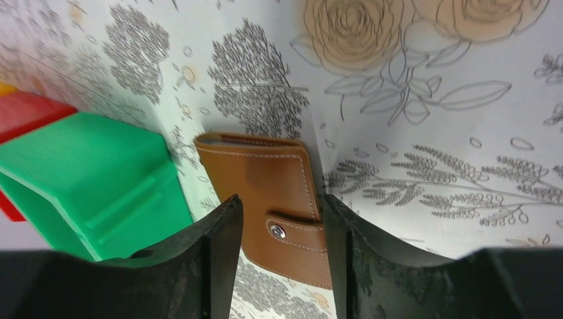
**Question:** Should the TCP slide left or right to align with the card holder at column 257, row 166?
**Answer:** left

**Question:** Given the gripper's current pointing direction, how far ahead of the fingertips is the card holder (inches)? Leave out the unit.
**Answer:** 0.5

